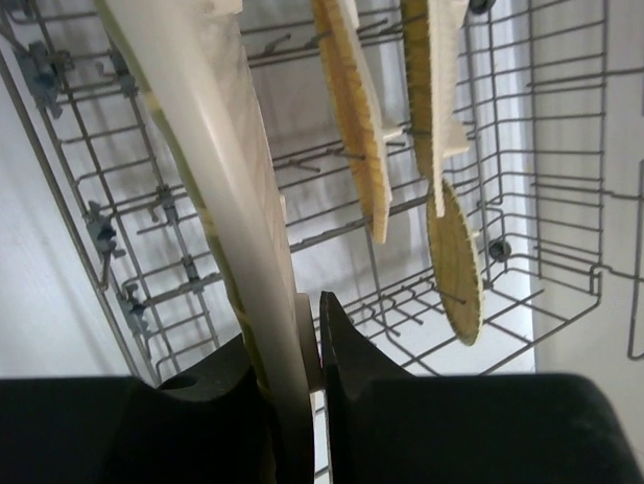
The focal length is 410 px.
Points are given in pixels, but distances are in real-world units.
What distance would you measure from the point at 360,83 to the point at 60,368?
1.246ft

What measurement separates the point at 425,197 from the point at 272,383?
45.2 cm

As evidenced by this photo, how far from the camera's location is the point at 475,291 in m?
0.371

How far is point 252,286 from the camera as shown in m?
0.071

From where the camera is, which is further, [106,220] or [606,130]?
[606,130]

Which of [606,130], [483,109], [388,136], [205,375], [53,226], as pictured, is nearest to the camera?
[205,375]

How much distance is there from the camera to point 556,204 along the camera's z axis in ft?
1.757

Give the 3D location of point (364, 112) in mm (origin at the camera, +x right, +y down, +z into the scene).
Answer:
(23, -69, 223)

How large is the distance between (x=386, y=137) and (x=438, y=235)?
0.250 m

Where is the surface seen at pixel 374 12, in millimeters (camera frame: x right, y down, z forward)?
(55, -241, 433)

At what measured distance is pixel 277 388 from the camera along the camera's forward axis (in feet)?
0.262

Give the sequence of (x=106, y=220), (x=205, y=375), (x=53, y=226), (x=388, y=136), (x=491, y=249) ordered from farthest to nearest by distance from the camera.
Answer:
1. (x=491, y=249)
2. (x=53, y=226)
3. (x=106, y=220)
4. (x=388, y=136)
5. (x=205, y=375)

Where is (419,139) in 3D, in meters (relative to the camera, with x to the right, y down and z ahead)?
(0.101, -0.106, 0.431)

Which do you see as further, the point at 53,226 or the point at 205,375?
the point at 53,226

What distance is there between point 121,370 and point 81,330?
0.058m

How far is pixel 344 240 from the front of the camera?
0.501m

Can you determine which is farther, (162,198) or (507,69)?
(507,69)

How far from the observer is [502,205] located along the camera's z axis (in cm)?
57.0

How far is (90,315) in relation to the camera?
1.281 ft

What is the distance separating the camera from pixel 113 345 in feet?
1.332

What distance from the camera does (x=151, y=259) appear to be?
39.2 cm

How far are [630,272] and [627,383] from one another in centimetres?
23.9

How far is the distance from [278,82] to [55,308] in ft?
0.995
